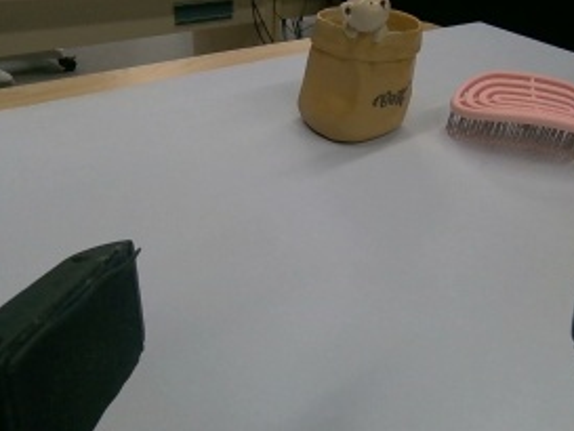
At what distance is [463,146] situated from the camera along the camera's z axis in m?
0.344

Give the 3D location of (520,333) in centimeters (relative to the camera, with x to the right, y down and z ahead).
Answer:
(10.5, 5.3, 19.9)

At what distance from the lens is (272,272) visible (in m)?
0.223

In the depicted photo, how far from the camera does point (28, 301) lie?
0.066 m

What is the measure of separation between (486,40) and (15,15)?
1186mm

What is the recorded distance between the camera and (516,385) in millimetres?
177

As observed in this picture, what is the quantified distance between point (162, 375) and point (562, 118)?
314mm

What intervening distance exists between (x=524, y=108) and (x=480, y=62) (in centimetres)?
21.2

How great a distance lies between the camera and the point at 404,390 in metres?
0.174

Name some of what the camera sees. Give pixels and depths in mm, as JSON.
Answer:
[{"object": "cream toy", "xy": [366, 5], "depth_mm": 272}]

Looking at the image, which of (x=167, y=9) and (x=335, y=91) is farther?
(x=167, y=9)

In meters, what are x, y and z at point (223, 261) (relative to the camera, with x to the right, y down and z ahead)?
(-0.031, 0.023, 0.227)

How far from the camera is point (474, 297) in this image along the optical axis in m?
0.216

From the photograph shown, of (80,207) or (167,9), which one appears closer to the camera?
(80,207)

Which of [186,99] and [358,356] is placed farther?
[186,99]

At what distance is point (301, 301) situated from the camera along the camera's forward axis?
0.683 feet

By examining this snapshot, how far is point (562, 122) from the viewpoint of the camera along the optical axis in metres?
0.317

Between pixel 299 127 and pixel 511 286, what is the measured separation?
194 mm
